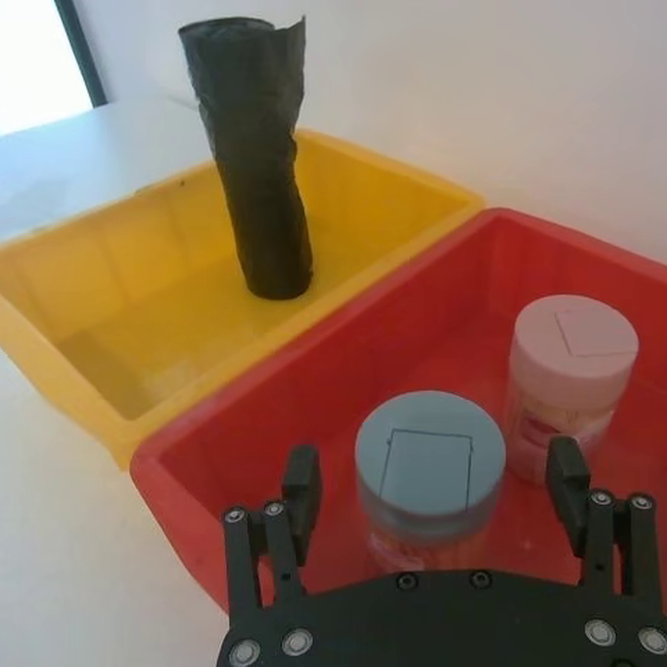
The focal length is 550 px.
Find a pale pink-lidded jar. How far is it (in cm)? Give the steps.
Position in the image: (575, 346)
Endpoints: (510, 381), (618, 399)
Size in the image = sqrt((618 - 510)**2 + (399 - 381)**2) = 109 px
True size ~ 3.8 cm
Distance from the camera = focal length * true size / size in the image = 550 * 3.8 / 109 = 19.2 cm
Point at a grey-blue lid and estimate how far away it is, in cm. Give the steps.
Position in the image: (430, 450)
Endpoints: (413, 538), (442, 392)
Size in the image = sqrt((442 - 413)**2 + (538 - 392)**2) = 149 px
True size ~ 4.3 cm
Distance from the camera = focal length * true size / size in the image = 550 * 4.3 / 149 = 15.9 cm
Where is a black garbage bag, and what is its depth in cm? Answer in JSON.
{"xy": [245, 63], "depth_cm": 23.8}
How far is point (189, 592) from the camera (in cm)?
21.1
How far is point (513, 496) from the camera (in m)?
0.23
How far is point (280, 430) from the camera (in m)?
0.23
